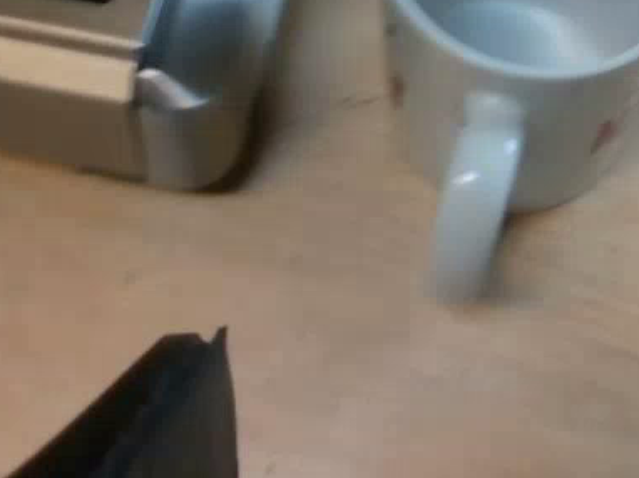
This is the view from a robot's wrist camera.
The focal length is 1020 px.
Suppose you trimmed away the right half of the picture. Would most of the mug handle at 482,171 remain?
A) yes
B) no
B
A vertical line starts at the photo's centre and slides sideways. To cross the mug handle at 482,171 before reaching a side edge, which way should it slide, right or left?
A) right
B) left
A
